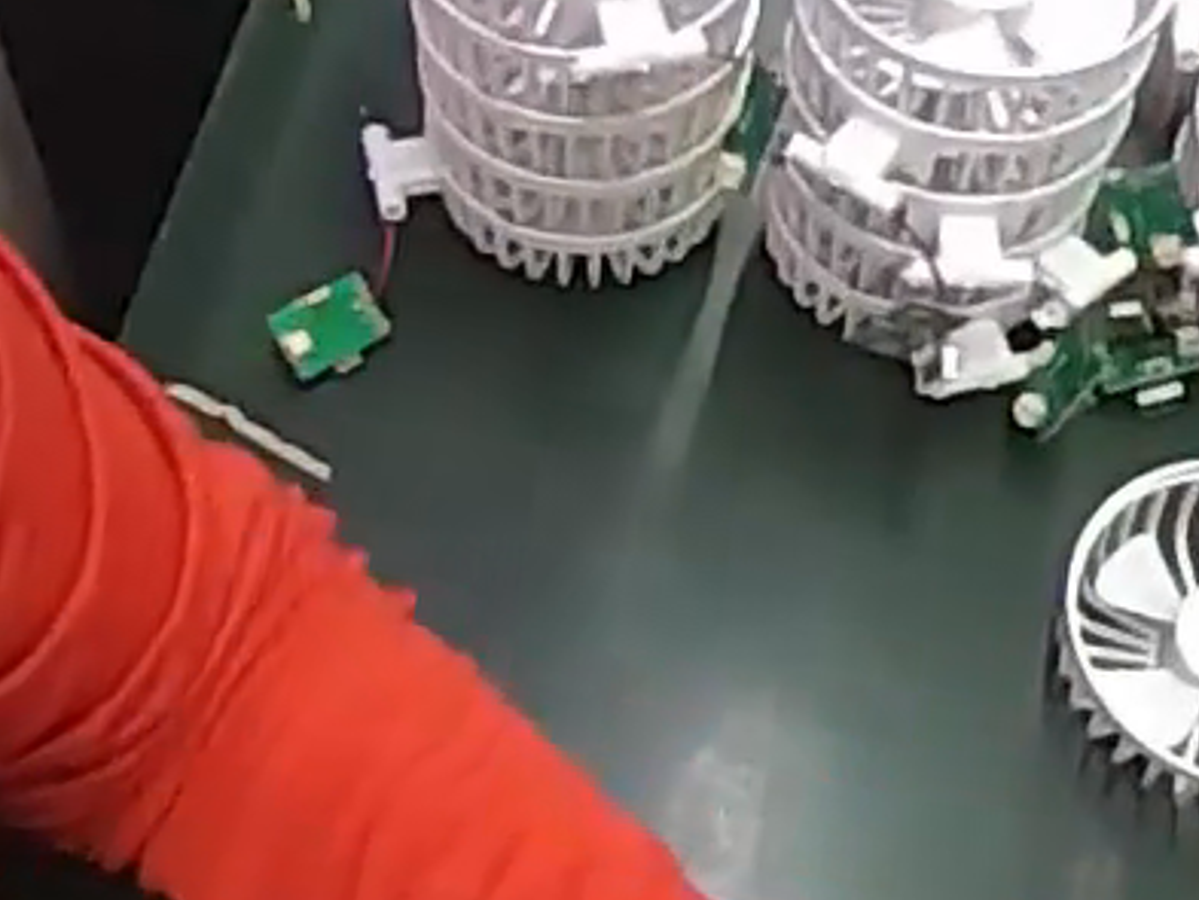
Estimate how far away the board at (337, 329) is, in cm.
53.4
